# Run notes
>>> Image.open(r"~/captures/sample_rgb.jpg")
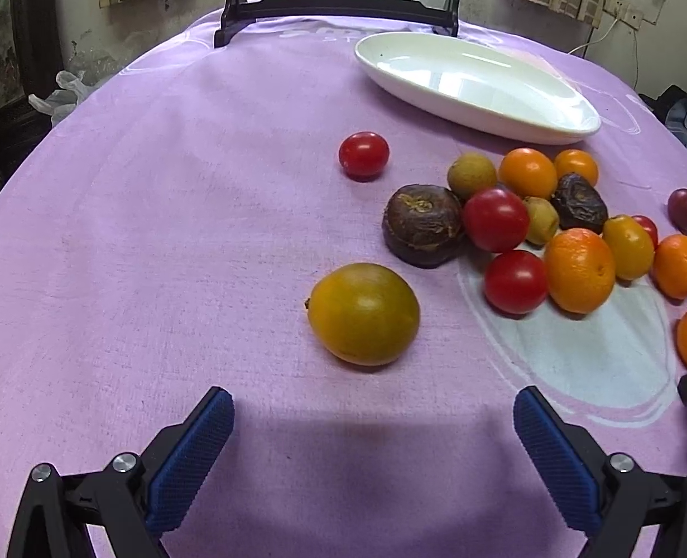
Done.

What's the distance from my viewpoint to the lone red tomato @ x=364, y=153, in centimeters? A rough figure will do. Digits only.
19
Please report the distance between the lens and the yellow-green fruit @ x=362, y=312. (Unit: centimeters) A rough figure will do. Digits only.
11
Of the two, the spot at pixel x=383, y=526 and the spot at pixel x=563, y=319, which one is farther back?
spot at pixel x=563, y=319
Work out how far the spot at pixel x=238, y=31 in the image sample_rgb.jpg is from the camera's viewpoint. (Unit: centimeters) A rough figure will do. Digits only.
43
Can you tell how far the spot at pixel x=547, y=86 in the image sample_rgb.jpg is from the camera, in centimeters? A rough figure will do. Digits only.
31
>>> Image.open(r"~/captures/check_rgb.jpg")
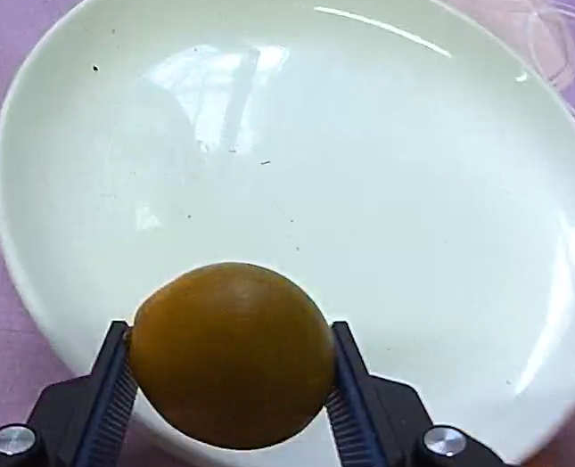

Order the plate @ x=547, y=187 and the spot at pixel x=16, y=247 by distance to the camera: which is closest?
spot at pixel x=16, y=247
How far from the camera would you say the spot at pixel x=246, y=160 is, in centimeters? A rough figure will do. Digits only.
22
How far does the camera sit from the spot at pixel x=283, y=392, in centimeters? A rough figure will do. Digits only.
10
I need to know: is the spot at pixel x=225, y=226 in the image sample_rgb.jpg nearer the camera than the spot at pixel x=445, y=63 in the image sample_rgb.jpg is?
yes
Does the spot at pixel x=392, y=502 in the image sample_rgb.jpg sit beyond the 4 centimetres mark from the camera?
yes
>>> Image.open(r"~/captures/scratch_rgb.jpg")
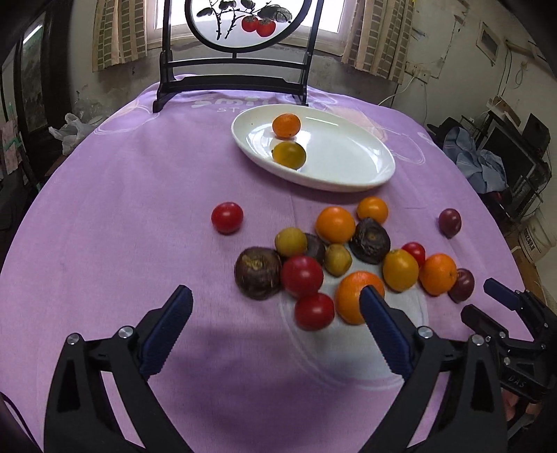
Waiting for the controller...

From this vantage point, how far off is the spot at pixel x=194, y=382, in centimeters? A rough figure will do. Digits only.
12
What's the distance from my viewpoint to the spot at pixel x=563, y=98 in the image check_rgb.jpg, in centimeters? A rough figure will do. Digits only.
30
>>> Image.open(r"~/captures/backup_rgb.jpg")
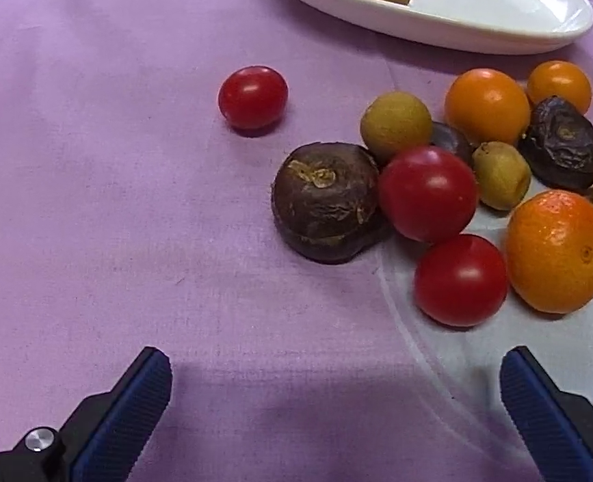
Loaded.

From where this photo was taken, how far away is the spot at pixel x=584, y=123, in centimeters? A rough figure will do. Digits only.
16
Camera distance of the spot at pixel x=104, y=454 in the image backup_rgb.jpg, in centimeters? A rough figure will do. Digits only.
7
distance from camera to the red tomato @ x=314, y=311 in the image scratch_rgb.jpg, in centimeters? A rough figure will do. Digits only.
14
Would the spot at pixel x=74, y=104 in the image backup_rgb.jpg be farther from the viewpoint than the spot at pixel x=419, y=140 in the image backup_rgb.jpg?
yes
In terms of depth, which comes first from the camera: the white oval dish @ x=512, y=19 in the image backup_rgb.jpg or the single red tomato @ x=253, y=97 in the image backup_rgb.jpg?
single red tomato
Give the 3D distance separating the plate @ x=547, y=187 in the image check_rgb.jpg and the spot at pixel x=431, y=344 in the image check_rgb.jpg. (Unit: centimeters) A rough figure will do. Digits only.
10
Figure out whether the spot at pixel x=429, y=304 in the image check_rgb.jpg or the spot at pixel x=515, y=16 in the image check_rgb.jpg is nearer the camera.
spot at pixel x=429, y=304 in the image check_rgb.jpg
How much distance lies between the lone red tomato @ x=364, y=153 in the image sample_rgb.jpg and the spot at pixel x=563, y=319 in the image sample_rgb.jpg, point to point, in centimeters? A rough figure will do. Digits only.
14
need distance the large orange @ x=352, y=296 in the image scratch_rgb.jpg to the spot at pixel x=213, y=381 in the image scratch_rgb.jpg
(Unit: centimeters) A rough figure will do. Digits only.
12
